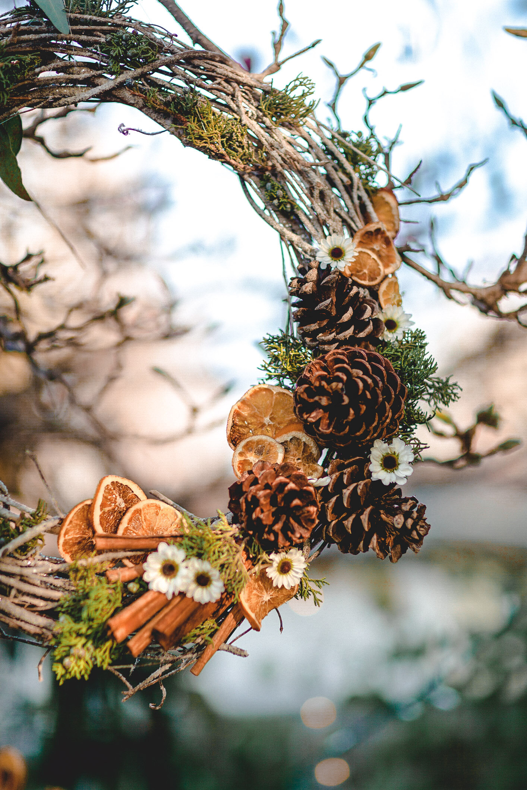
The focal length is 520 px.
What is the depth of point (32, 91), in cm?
36.0
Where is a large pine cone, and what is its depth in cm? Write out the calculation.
Position in the image: (349, 398)
Edges: (294, 400), (405, 396)
Apparent span = sqrt((405 - 294)^2 + (400 - 396)^2) = 111 px
True span ≈ 6.7 cm
Depth = focal length * true span / apparent span = 520 * 6.7 / 111 = 31.4 cm
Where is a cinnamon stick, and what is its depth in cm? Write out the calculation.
Position in the image: (129, 542)
Edges: (95, 543), (177, 536)
Apparent span = sqrt((177 - 95)^2 + (543 - 536)^2) = 82 px
True span ≈ 4.6 cm
Depth = focal length * true span / apparent span = 520 * 4.6 / 82 = 29.2 cm
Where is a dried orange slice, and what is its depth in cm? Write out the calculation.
Position in the image: (261, 415)
Edges: (227, 428), (292, 402)
Apparent span = sqrt((292 - 227)^2 + (428 - 402)^2) = 70 px
True span ≈ 4.7 cm
Depth = focal length * true span / apparent span = 520 * 4.7 / 70 = 34.9 cm
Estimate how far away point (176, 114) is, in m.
0.360
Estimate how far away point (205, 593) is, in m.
0.285
